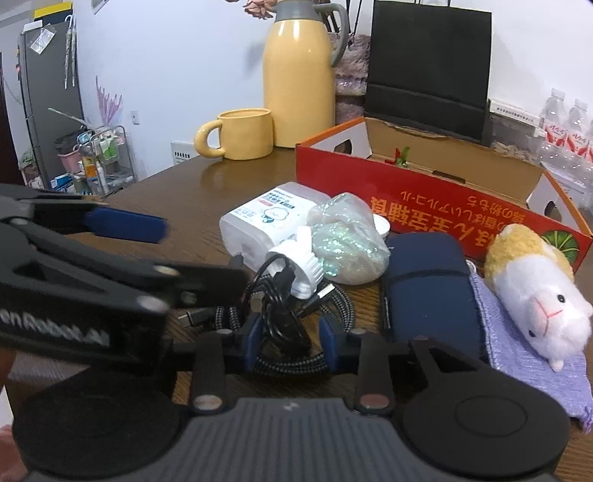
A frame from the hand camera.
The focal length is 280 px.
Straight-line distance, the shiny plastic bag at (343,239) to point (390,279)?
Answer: 4.3 cm
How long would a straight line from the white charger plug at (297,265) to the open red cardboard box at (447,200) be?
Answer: 15.6 cm
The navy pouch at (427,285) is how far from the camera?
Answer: 16.9 cm
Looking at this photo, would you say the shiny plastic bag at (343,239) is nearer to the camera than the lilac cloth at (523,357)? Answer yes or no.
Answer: No
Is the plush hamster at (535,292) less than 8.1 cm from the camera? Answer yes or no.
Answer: No
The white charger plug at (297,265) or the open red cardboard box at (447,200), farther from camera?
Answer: The open red cardboard box
